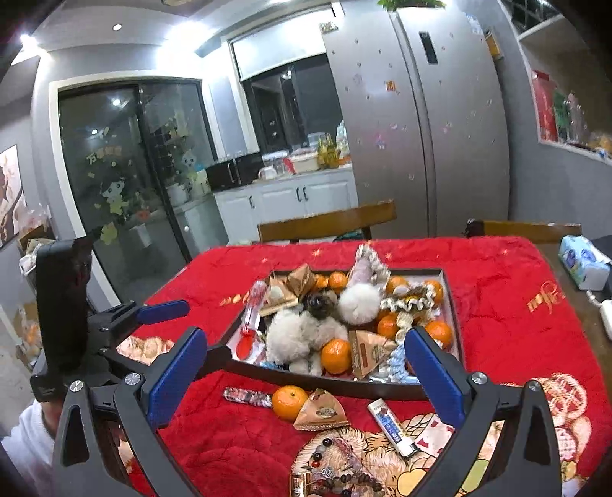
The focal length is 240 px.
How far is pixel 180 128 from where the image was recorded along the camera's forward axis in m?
1.739

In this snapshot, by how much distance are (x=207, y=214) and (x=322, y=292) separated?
7.210 ft

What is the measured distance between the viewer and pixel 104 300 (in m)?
1.109

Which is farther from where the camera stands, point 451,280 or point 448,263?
point 448,263

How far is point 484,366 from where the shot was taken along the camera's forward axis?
0.204m

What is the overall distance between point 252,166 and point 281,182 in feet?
1.287

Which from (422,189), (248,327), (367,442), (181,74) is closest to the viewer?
(367,442)

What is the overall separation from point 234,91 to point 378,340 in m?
2.479

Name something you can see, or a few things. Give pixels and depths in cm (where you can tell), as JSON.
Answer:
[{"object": "dark rectangular tray", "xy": [306, 377], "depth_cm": 23.4}, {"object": "foil stick", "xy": [247, 396], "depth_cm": 25.3}, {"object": "triangular pack", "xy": [321, 411], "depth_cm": 20.0}, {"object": "tissue pack", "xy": [583, 262]}, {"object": "white fluffy toy", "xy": [302, 337], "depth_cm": 25.9}, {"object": "bead bracelet", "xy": [340, 466]}]

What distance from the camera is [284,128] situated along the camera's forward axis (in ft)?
6.521

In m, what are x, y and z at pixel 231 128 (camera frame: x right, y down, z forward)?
(-0.748, -1.333, 2.048)

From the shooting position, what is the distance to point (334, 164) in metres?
1.677

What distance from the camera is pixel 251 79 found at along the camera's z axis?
5.878 feet

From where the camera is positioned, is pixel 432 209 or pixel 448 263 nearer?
pixel 448 263

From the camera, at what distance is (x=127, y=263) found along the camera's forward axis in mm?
1384

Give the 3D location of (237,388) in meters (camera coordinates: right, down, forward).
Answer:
(-0.090, 0.173, 0.274)

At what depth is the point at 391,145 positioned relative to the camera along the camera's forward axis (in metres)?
1.036

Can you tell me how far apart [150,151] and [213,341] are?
1882 mm
